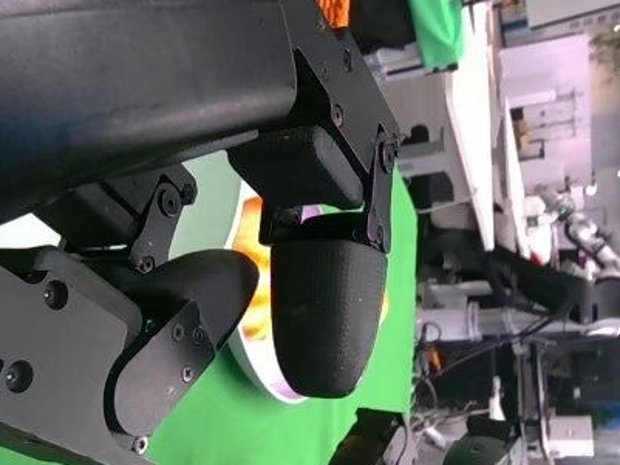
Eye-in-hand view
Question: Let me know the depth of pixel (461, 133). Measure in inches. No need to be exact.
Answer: About 51 inches.

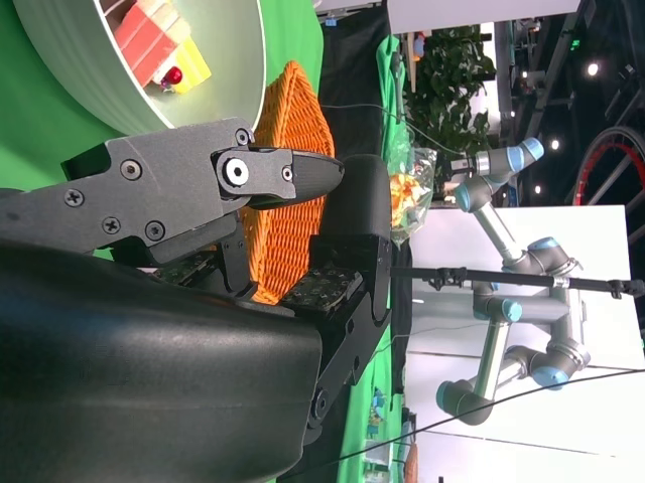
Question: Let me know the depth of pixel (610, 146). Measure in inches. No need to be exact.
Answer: About 178 inches.

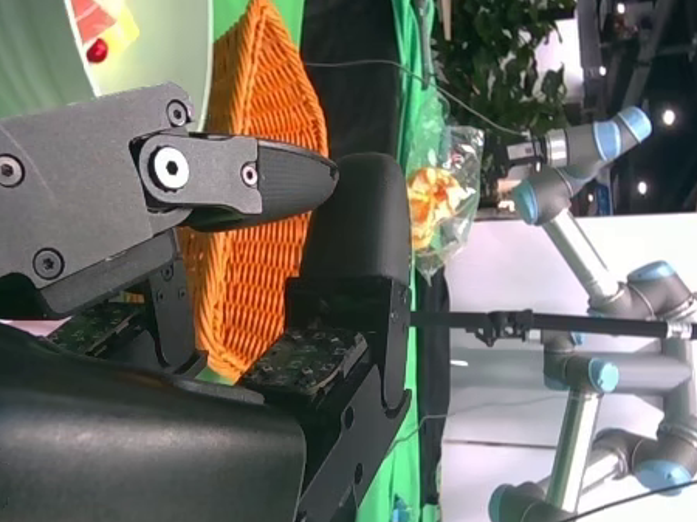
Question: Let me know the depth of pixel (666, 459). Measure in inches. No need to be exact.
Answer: About 61 inches.

